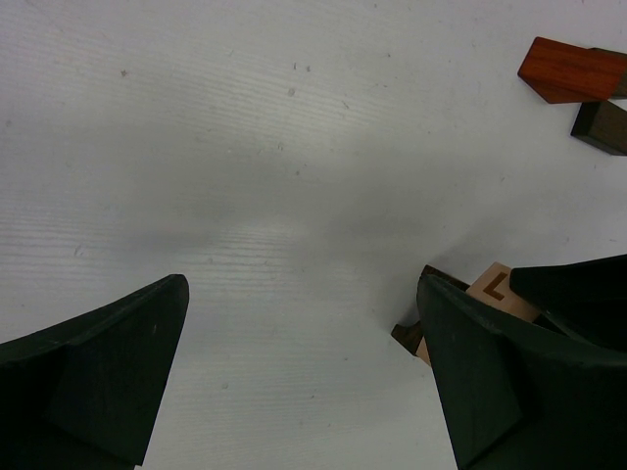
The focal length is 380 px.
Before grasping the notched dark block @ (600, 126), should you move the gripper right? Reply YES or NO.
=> YES.
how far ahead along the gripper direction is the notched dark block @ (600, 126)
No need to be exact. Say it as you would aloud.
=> Eighteen centimetres.
